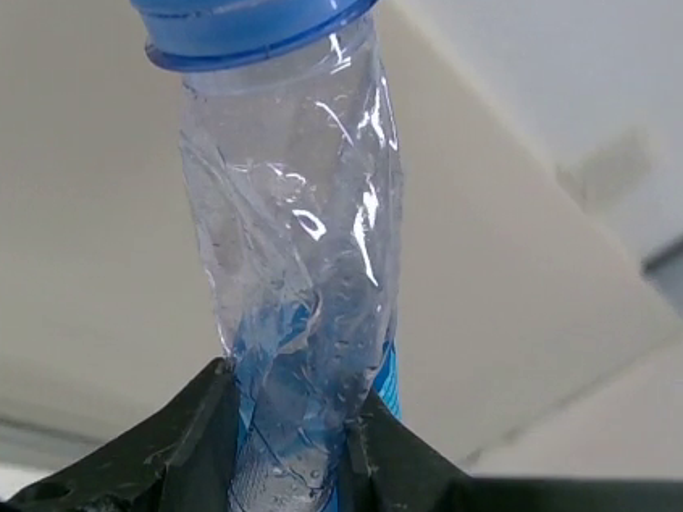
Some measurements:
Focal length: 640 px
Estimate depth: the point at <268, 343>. Approx. 127 mm.
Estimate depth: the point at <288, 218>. Approx. 120 mm.
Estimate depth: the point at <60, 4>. Approx. 378 mm.
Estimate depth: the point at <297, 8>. Approx. 104 mm.
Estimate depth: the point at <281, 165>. Approx. 118 mm.
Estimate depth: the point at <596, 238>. Approx. 698 mm.
